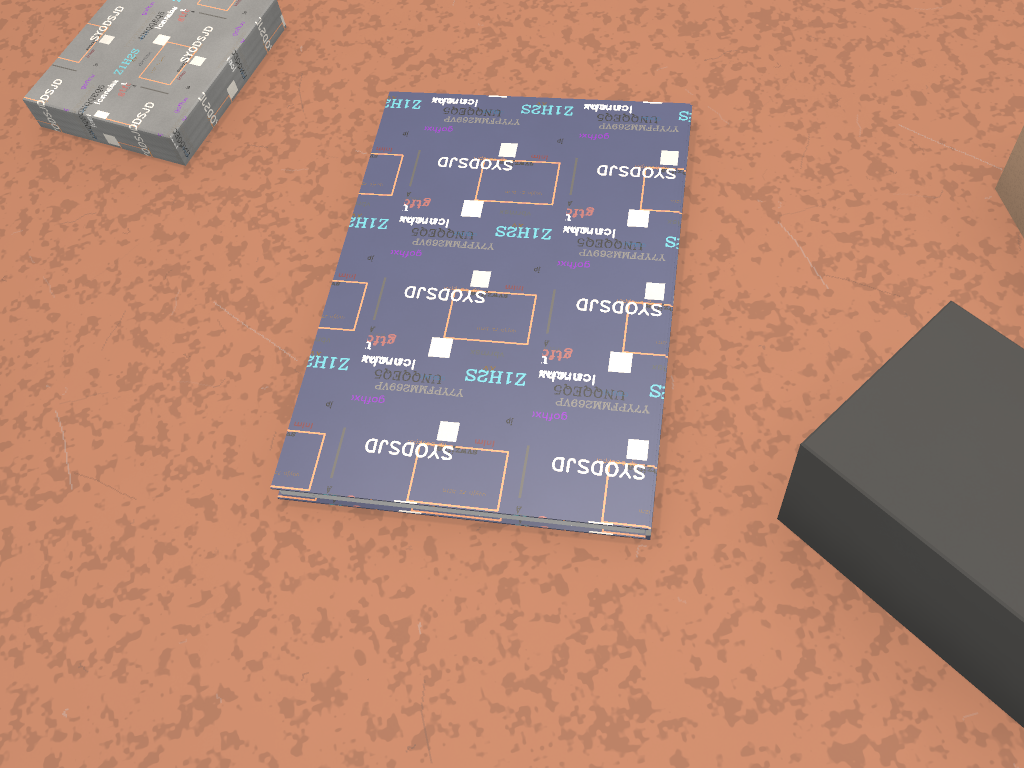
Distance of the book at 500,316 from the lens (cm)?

Somewhere near 45.6 centimeters.

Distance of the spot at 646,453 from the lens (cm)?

Somewhere near 41.4 centimeters.

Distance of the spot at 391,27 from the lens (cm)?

Somewhere near 57.8 centimeters.

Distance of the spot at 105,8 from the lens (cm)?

Somewhere near 57.7 centimeters.

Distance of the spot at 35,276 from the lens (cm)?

Somewhere near 51.0 centimeters.

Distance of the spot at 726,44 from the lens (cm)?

Somewhere near 54.4 centimeters.

